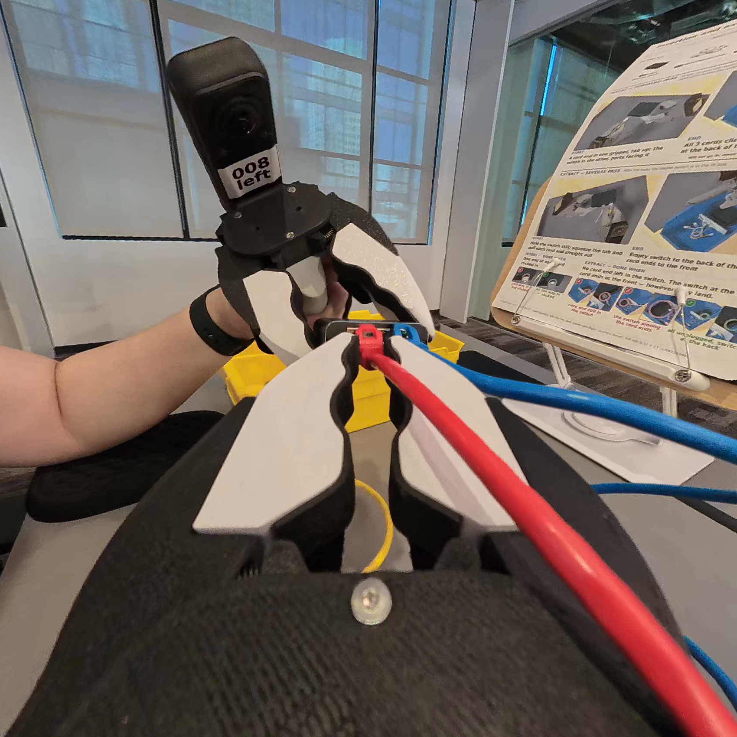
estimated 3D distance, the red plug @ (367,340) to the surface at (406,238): 363 cm
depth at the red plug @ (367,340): 14 cm
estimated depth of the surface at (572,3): 237 cm
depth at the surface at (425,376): 10 cm
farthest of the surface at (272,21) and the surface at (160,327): The surface at (272,21)
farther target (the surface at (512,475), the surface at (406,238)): The surface at (406,238)
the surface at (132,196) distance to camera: 234 cm
